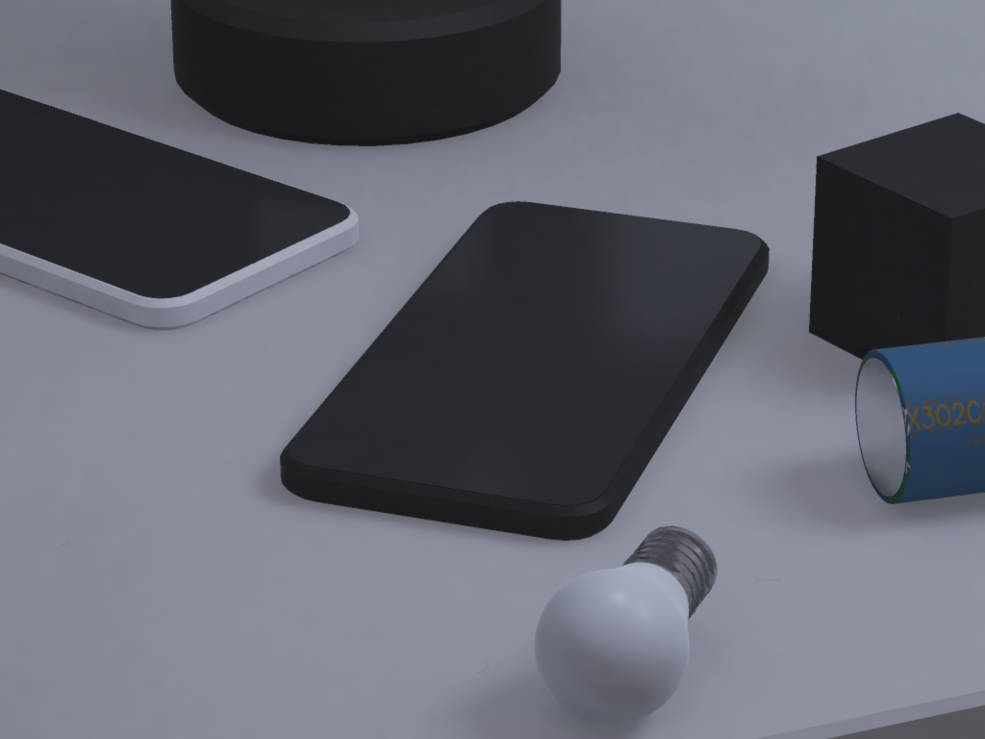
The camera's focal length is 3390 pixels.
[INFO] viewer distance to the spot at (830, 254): 0.79m
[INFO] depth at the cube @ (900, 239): 0.76m
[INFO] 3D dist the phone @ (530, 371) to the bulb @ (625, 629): 0.14m
